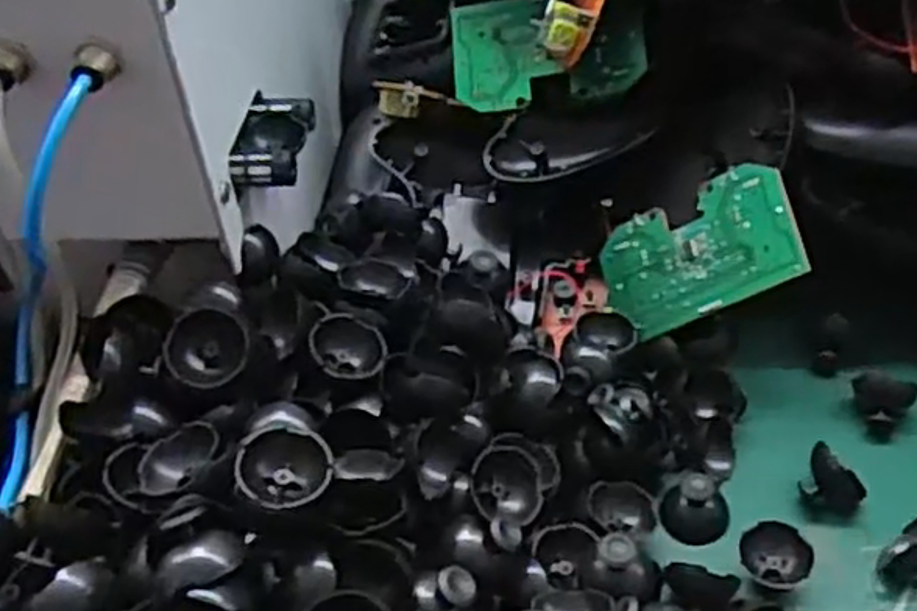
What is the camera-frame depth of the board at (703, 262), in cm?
42.5
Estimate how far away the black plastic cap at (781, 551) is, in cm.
36.1
